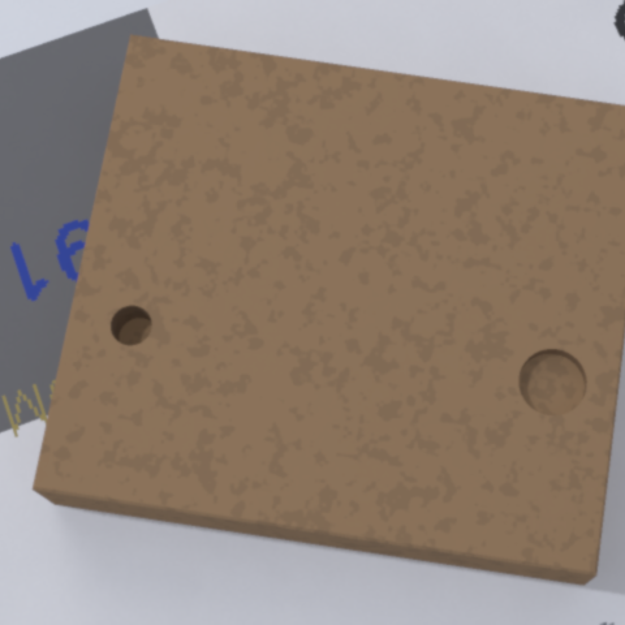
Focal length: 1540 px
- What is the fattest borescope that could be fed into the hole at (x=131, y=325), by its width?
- 0.3 inches
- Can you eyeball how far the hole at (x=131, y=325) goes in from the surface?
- 0.3 inches
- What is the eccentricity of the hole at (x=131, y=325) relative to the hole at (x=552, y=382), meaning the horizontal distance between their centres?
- 3.0 inches
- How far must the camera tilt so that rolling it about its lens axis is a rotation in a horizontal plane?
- 16°
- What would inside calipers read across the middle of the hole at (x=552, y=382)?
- 0.5 inches
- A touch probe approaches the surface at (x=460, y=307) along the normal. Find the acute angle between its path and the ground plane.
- 90°
